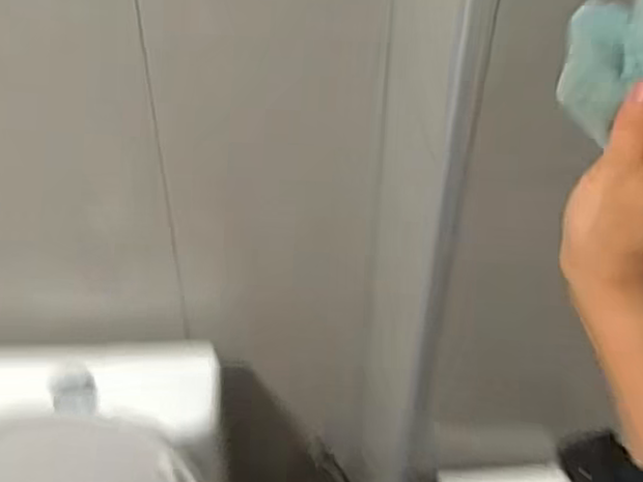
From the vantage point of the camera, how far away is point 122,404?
852mm

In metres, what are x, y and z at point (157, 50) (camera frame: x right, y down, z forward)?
(-0.173, -0.200, 0.673)

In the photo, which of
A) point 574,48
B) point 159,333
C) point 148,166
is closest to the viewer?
point 574,48

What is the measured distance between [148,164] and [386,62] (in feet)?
1.001

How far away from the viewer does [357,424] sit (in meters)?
1.162

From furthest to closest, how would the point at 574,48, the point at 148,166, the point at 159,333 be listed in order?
the point at 159,333 → the point at 148,166 → the point at 574,48

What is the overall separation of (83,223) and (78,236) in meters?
0.029

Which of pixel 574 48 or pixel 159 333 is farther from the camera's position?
pixel 159 333

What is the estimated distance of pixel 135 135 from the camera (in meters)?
0.758

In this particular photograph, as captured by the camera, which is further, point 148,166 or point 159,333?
point 159,333

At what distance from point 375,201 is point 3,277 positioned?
2.024ft

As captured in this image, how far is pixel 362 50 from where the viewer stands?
27.11 inches

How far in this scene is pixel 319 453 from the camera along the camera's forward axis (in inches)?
47.72

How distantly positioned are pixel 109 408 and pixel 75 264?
0.768 ft

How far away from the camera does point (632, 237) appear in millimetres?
347

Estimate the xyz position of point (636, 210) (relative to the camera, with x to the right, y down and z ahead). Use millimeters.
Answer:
(154, -17, 346)

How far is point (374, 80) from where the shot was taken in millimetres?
712

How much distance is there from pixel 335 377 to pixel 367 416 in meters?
0.078

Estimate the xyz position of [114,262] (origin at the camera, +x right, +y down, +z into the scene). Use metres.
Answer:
(-0.293, 0.028, 0.936)

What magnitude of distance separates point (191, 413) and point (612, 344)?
60.2cm

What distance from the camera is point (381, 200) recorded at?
828 millimetres

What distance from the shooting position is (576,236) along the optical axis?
1.190 feet
